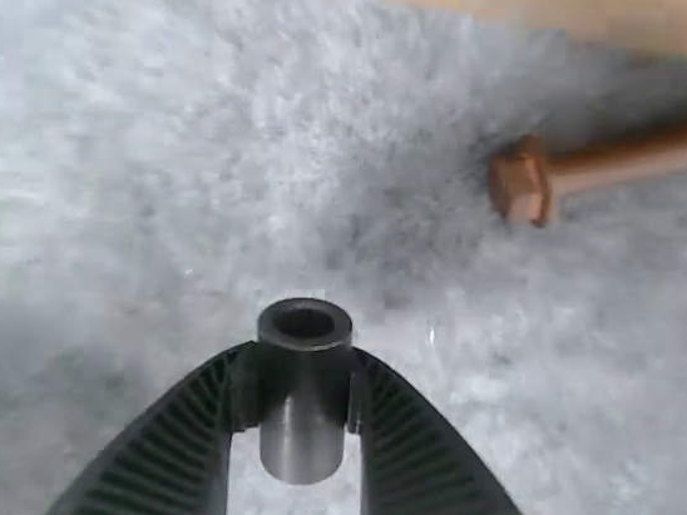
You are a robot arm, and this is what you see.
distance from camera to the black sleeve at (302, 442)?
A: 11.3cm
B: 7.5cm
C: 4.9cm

A

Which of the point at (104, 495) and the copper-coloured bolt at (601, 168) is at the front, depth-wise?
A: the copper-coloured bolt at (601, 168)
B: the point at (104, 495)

B

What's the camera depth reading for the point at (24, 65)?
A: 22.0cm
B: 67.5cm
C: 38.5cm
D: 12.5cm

D

